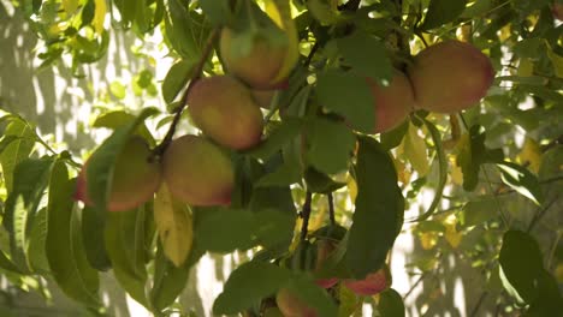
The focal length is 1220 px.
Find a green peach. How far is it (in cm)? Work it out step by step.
Location: (128, 178)
Edge pixels: (86, 204), (154, 159)
Size in the image = √((154 - 86)² + (204 - 159)²) = 82 px
Real size ≈ 5.7 cm
Distance from the camera = focal length · real size / size in the image = 1220 · 5.7 / 82 = 84.8 cm
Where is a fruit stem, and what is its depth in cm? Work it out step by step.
Location: (188, 90)
Edge pixels: (159, 155), (218, 28)
Size in the image = √((218 - 159)² + (155 - 28)²) = 140 px
Real size ≈ 10.1 cm
Distance from the camera = focal length · real size / size in the image = 1220 · 10.1 / 140 = 88.0 cm
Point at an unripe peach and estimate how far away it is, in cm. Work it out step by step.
Location: (450, 77)
Edge pixels: (413, 87), (491, 66)
Size in the image = √((491 - 413)² + (87 - 66)²) = 81 px
Real size ≈ 6.5 cm
Distance from the camera = focal length · real size / size in the image = 1220 · 6.5 / 81 = 97.9 cm
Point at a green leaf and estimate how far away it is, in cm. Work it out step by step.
Location: (67, 241)
Edge pixels: (54, 163), (84, 304)
Size in the image = √((84 - 54)² + (304 - 163)²) = 144 px
Real size ≈ 12.1 cm
Distance from the camera = focal length · real size / size in the image = 1220 · 12.1 / 144 = 102.5 cm
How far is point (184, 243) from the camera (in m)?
0.93
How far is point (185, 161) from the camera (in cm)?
85.9
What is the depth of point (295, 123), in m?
0.88
